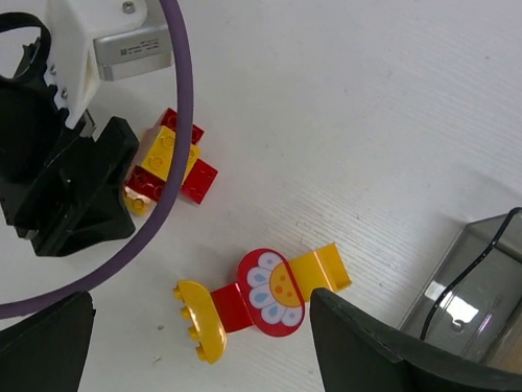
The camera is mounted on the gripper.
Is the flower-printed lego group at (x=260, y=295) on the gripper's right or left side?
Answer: Right.
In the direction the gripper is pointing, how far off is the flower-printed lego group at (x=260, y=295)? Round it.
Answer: About 8 centimeters.
